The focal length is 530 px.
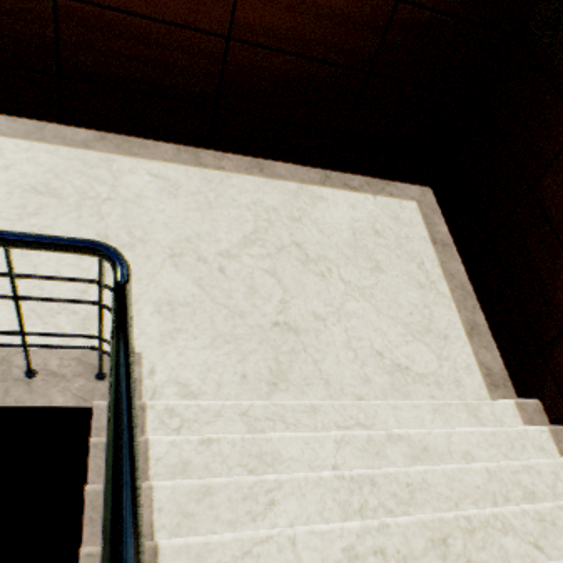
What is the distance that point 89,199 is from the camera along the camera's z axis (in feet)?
12.0

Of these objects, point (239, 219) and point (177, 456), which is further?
point (239, 219)

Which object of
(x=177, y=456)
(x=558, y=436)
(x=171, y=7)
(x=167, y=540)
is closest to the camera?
(x=167, y=540)

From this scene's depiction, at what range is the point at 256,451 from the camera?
2.41 meters

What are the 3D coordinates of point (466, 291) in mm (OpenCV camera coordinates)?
(1459, 88, 4109)

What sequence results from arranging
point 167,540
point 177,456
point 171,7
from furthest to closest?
point 171,7
point 177,456
point 167,540

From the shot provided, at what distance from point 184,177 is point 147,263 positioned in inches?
34.9

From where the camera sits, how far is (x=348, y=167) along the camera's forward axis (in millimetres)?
4619

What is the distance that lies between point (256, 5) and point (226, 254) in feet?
5.04

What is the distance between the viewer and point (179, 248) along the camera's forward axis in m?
3.60

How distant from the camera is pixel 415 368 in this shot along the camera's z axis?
11.3 feet

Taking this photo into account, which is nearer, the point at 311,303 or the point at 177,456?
the point at 177,456

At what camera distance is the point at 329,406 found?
9.45ft

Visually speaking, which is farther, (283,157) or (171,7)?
(283,157)

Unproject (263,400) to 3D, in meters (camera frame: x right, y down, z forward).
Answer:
(-0.10, 0.68, 3.00)

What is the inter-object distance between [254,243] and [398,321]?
3.75ft

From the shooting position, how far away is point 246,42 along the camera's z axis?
3756 mm

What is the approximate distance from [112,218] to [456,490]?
2.65 metres

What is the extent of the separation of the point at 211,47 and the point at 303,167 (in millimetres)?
1164

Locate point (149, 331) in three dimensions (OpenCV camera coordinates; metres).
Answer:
(-0.74, 0.30, 3.11)

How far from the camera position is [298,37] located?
12.4 ft

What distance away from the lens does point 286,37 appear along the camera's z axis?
148 inches

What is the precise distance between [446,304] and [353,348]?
970 millimetres
